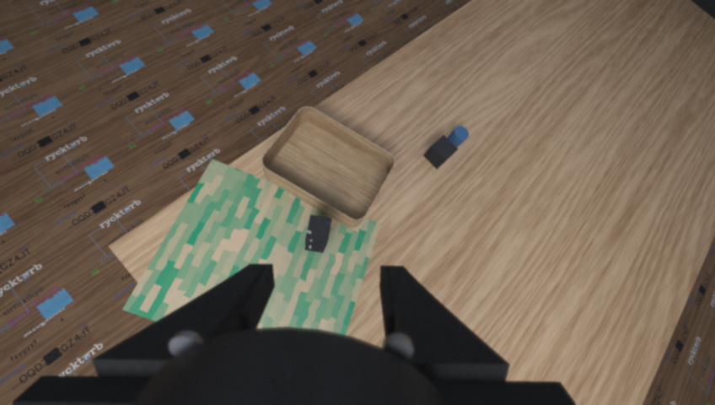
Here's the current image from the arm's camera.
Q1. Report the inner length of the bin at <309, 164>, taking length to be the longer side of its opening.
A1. 18.9 centimeters

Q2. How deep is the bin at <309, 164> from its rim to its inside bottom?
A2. 4.6 centimeters

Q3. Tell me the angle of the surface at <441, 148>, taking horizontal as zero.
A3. 1 deg

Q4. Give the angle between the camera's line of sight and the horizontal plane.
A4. 69 deg

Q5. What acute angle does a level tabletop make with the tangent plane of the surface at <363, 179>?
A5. 0 deg

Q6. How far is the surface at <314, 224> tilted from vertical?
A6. 90 deg

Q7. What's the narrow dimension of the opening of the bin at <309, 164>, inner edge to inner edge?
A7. 13.8 centimeters

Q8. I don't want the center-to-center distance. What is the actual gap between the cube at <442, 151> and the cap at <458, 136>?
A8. 2.6 centimeters

